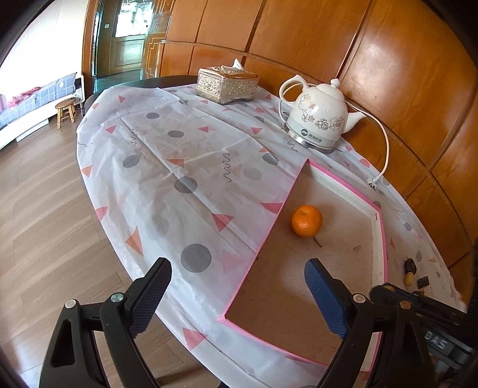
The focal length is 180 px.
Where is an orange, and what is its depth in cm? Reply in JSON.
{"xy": [306, 218], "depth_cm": 20.4}
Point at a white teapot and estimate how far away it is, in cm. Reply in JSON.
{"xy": [319, 116], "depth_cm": 35.8}
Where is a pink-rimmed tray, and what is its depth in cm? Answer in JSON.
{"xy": [272, 307], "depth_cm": 15.9}
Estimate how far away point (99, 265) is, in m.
0.563
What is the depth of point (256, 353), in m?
0.134
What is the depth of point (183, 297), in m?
0.159
